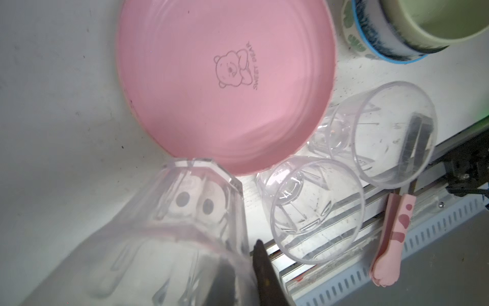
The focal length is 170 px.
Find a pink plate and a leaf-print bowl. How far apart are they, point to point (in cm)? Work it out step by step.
Pink plate: pixel (226, 67), depth ≈ 17.9 cm
Leaf-print bowl: pixel (354, 34), depth ≈ 17.8 cm
Difference in the image plane ≈ 13.6 cm
Depth difference = 17.9 − 17.8 = 0.1 cm
Total distance = √(difference in the image plane² + depth difference²) = √(13.6² + 0.1²) = 13.6 cm
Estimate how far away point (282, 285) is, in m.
0.225
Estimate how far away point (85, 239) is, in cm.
19.6
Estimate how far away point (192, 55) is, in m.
0.172
